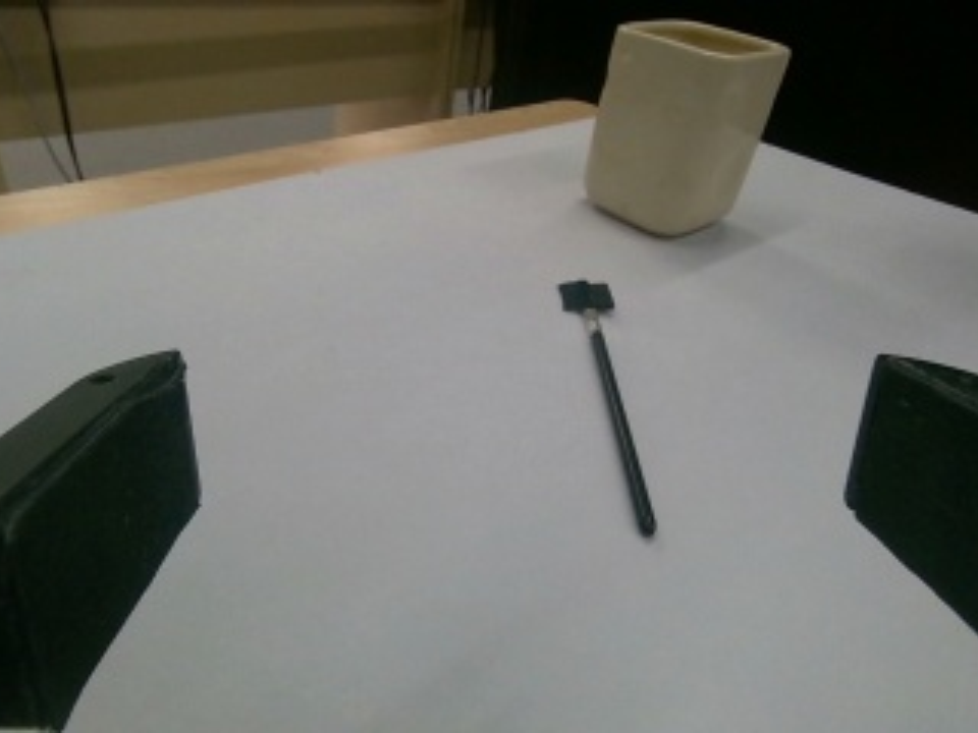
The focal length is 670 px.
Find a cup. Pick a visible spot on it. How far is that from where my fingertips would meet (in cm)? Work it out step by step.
Where the fingertips would meet: pixel (509, 410), depth ~ 11.4 cm
Cup: pixel (692, 80), depth ~ 35.6 cm
Ahead = object depth - fingertip depth = 35.6 - 11.4 = 24.2 cm
Right of the fingertips ~ 12.0 cm
Down from the fingertips ~ -16.2 cm
Straight-line distance = sqrt(ahead**2 + right**2 + down**2) = sqrt(24.2**2 + 12.0**2 + (-16.2)**2) = 31.5 cm
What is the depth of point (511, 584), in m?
0.202
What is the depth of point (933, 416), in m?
0.079
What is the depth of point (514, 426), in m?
0.259
